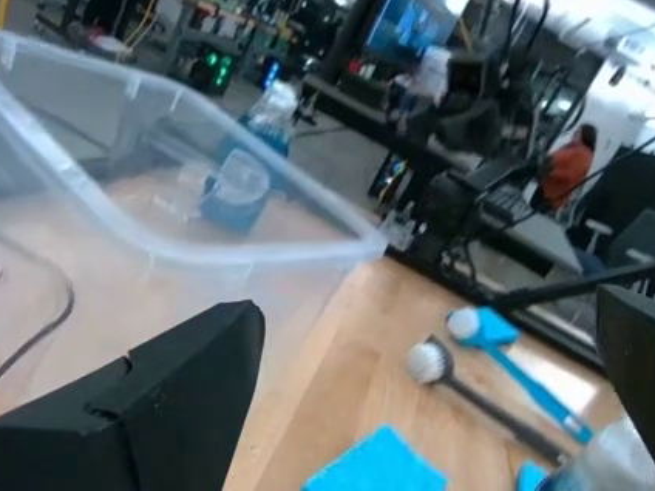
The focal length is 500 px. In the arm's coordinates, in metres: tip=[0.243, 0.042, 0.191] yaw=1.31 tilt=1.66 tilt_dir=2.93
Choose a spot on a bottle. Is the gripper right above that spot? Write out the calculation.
Bottle: pixel (612, 467)
Spot straight below the gripper: below the picture
Offset right in the picture ~ 0.214 m
Offset up in the picture ~ 0.171 m
Picture right, in the arm's axes = (cos(yaw), sin(yaw)) = (cos(1.31), sin(1.31)) = (0.258, 0.966)
Picture up, in the arm's axes = (-sin(yaw), cos(yaw)) = (-0.966, 0.258)
Move = offset right * picture right + offset up * picture up = 0.214 * (0.258, 0.966) + 0.171 * (-0.966, 0.258) = (-0.110, 0.251) m
Goal = tip + move = (0.243, 0.042) + (-0.110, 0.251) = (0.133, 0.293) m
Length of the move = sqrt((-0.110)**2 + 0.251**2) = 0.274 m
Lined up (within 0.02 m)? 0.274 >= 0.02, so no
